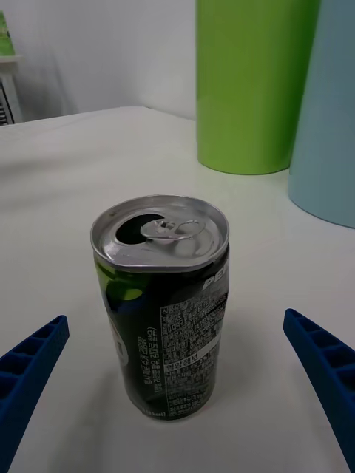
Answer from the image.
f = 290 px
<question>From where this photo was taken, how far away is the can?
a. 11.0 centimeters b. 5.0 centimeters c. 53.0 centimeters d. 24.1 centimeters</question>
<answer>a. 11.0 centimeters</answer>
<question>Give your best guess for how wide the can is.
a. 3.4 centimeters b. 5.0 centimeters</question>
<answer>b. 5.0 centimeters</answer>
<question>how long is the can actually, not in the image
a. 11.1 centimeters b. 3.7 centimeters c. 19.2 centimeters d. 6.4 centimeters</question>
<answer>a. 11.1 centimeters</answer>
